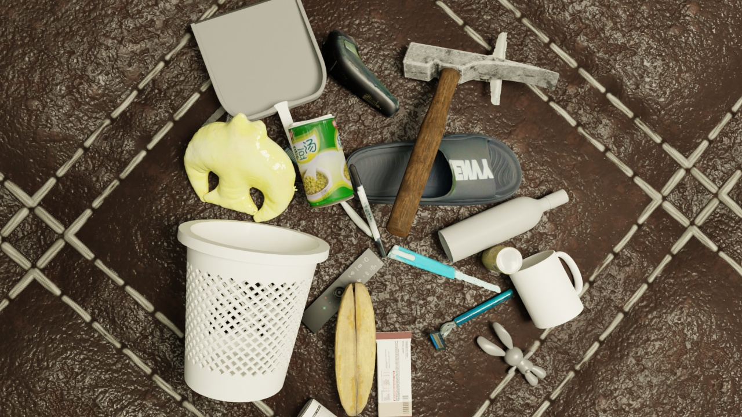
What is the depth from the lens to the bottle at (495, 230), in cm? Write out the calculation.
Opposite edges: (443, 248), (567, 194)
Real size across the line of sight ~ 20.2 cm
Size in pixels = sqrt((567 - 443)**2 + (248 - 194)**2) = 135 px
Focal length ~ 530 px
Depth = focal length * real size / size in pixels = 530 * 20.2 / 135 = 79.3 cm
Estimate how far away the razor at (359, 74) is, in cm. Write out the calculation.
Opposite edges: (330, 31), (391, 116)
Real size across the line of sight ~ 15.6 cm
Size in pixels = sqrt((391 - 330)**2 + (116 - 31)**2) = 105 px
Depth = focal length * real size / size in pixels = 530 * 15.6 / 105 = 78.7 cm
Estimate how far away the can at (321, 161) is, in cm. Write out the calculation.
Opposite edges: (310, 119), (332, 204)
Real size across the line of sight ~ 12.4 cm
Size in pixels = sqrt((332 - 310)**2 + (204 - 119)**2) = 88 px
Depth = focal length * real size / size in pixels = 530 * 12.4 / 88 = 74.7 cm
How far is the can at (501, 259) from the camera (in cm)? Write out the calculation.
Opposite edges: (481, 259), (522, 259)
Real size across the line of sight ~ 5.9 cm
Size in pixels = 522 - 481 = 41 px
Depth = focal length * real size / size in pixels = 530 * 5.9 / 41 = 76.3 cm
